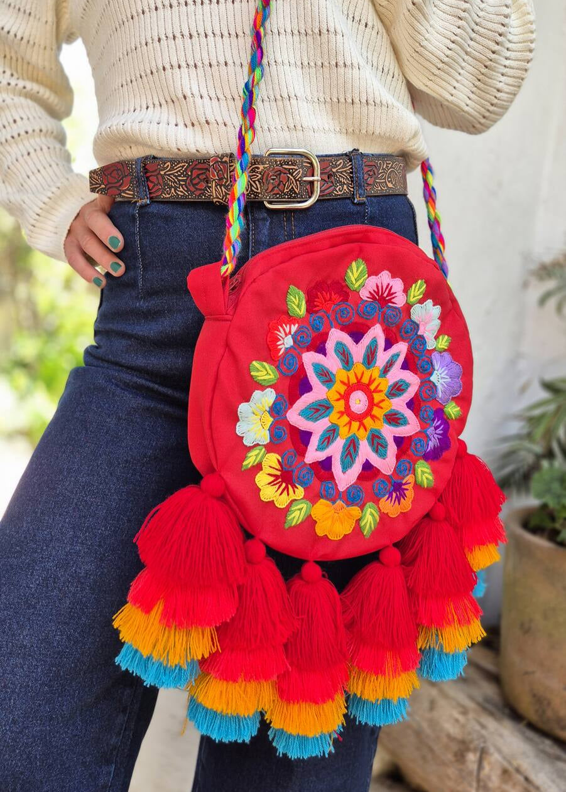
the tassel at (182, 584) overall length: 167 mm.
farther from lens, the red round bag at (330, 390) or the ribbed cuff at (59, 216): The ribbed cuff.
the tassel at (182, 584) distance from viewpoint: 754 mm.
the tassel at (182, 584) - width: 77 mm.
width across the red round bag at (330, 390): 225 mm.
